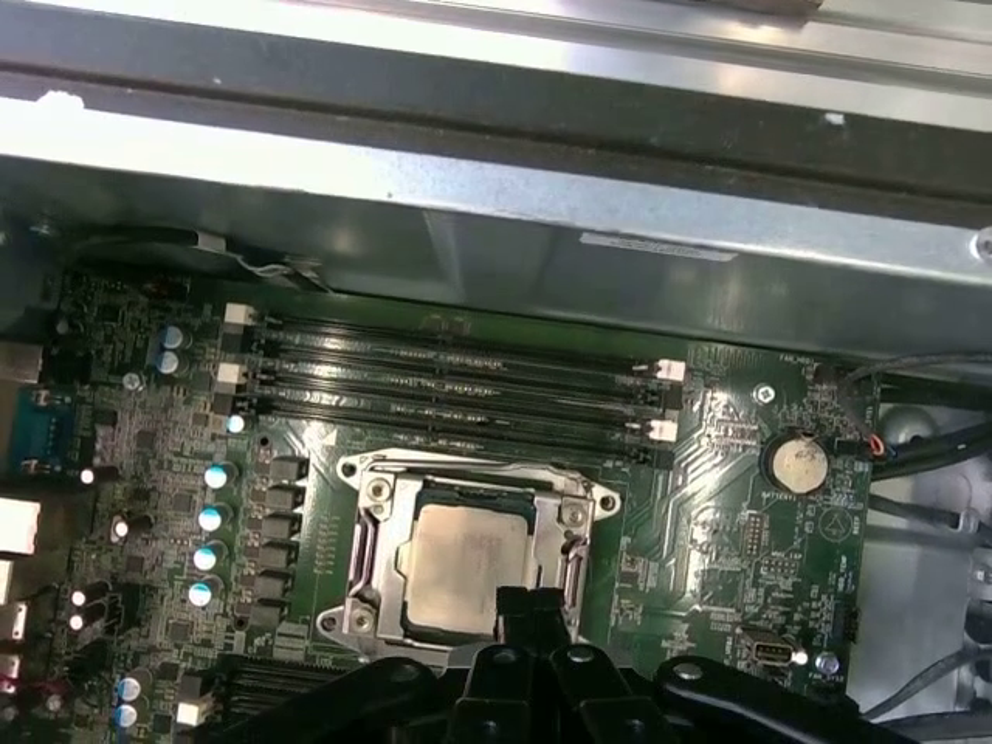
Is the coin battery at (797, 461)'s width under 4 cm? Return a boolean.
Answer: True
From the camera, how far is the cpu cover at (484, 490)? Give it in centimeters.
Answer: Approx. 21.9 cm
